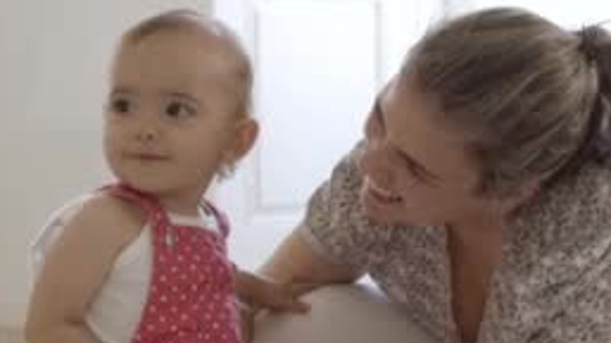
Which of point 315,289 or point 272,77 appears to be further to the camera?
point 272,77

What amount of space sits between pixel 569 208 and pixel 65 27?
10.3 ft

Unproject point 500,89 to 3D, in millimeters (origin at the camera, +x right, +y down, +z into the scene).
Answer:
(148, -62, 1284)

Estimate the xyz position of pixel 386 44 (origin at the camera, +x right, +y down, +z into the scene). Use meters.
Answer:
(0.22, -0.34, 4.52)

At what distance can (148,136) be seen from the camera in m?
1.39

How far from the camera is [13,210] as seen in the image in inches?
176

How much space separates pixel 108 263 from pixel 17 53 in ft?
10.4

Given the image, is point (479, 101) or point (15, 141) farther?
point (15, 141)

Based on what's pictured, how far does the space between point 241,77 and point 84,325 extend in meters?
0.25

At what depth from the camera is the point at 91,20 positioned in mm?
4314

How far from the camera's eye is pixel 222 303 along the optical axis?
145cm

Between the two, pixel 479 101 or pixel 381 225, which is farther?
pixel 381 225

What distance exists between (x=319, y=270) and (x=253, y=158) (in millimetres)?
2433

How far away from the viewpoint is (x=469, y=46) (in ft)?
4.28

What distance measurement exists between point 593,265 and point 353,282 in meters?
0.43

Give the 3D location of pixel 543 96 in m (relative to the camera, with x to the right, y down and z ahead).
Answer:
(0.18, -0.06, 1.30)

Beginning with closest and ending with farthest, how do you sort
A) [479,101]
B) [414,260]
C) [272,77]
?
[479,101]
[414,260]
[272,77]

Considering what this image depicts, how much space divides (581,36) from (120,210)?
1.32 feet

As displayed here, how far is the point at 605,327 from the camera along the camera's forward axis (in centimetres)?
129

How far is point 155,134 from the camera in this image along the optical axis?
139cm

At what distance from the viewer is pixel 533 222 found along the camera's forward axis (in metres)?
1.39

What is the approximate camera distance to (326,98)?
4.35 metres

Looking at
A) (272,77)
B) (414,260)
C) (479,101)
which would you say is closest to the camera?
(479,101)
